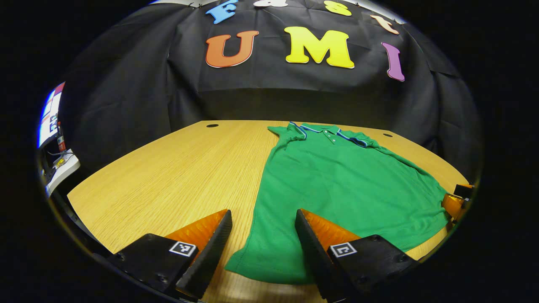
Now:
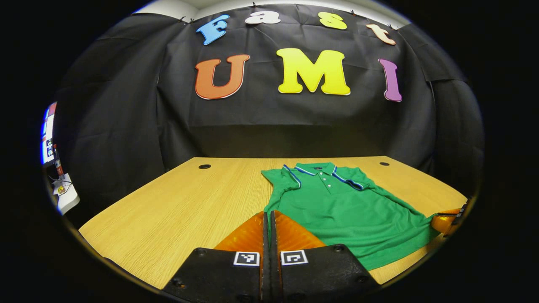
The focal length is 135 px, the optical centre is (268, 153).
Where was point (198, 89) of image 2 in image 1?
[209, 59]
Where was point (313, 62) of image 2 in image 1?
[319, 39]
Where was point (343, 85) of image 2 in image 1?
[348, 60]
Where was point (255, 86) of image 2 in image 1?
[264, 56]
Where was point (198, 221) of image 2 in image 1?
[202, 160]
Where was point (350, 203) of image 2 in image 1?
[355, 154]
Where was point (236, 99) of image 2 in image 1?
[245, 67]
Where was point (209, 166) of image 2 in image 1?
[217, 125]
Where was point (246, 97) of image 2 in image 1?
[255, 65]
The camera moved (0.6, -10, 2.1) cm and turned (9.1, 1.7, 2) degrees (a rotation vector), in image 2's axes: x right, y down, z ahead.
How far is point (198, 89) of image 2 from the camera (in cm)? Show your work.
In image 1: (209, 59)
Lens distortion: too large to triangulate
Estimated depth ~ 56.4 cm
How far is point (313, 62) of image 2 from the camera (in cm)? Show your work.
In image 1: (319, 39)
Lens distortion: too large to triangulate
Estimated depth ~ 48.9 cm
